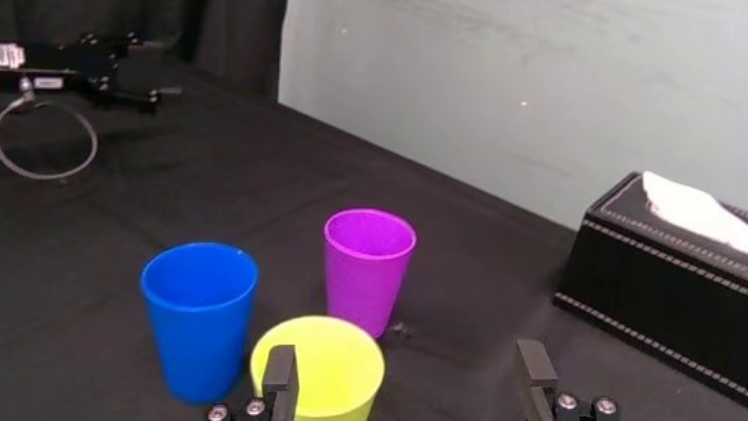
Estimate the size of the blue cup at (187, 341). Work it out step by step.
Physical size ≈ 9.4 cm
Endpoints: (177, 397), (205, 243)
Apparent size = sqrt((205 - 177)^2 + (397 - 243)^2) = 157 px
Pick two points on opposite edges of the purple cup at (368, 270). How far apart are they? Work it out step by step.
Physical size ≈ 5.4 cm
Endpoints: (326, 255), (400, 282)
Apparent size = sqrt((400 - 326)^2 + (282 - 255)^2) = 79 px
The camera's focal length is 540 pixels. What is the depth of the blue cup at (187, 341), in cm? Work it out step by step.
Depth = focal length * physical size / apparent size = 540 * 9.4 / 157 = 32.3 cm
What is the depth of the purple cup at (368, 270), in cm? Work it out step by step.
Depth = focal length * physical size / apparent size = 540 * 5.4 / 79 = 36.9 cm
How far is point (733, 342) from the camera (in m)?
0.377
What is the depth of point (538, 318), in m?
0.445
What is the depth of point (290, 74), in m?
1.180
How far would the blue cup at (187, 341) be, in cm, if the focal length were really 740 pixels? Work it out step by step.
Depth = focal length * physical size / apparent size = 740 * 9.4 / 157 = 44.3 cm
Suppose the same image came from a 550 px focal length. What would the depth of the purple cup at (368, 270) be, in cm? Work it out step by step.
Depth = focal length * physical size / apparent size = 550 * 5.4 / 79 = 37.6 cm
